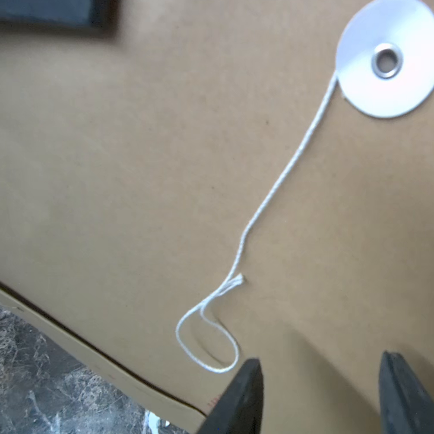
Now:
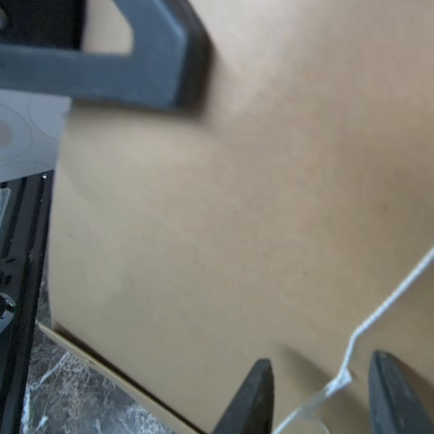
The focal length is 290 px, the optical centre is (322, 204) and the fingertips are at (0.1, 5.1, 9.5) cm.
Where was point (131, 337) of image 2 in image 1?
[61, 274]
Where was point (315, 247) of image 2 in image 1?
[218, 161]
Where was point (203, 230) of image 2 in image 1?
[123, 147]
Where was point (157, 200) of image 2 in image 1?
[79, 119]
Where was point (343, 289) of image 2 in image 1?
[245, 201]
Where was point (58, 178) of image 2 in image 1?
out of view
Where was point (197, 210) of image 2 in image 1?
[117, 127]
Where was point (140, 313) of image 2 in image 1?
[69, 246]
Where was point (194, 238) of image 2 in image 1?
[115, 156]
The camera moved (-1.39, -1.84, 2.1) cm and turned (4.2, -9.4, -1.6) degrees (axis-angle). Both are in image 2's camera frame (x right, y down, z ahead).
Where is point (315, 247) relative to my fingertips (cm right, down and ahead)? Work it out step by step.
In image 1: (218, 161)
Lens distortion: small, but non-square pixels can throw off triangulation
Depth by eye ≈ 7.7 cm
Right of the camera = (x - centre x) * depth / focal length = (315 - 322) * 7.7 / 290 = -0.2 cm
Down from the camera = (y - centre y) * depth / focal length = (247 - 204) * 7.7 / 290 = 1.1 cm
From the fingertips = (right, down, depth) - fingertips = (-0.2, 1.1, 7.7) - (0.1, 5.1, 9.5) = (-0.3, -4.0, -1.8) cm
Would closing now pinch that exact spot? no
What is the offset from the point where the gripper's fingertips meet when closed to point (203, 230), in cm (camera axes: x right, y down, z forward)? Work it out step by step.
In image 1: (123, 147)
Lens distortion: small, but non-square pixels can throw off triangulation
Depth by eye ≈ 8.9 cm
Right of the camera = (x - centre x) * depth / focal length = (203 - 322) * 8.9 / 290 = -3.7 cm
Down from the camera = (y - centre y) * depth / focal length = (230 - 204) * 8.9 / 290 = 0.8 cm
From the fingertips = (right, down, depth) - fingertips = (-3.7, 0.8, 8.9) - (0.1, 5.1, 9.5) = (-3.8, -4.3, -0.6) cm
Would closing now pinch that exact spot? no
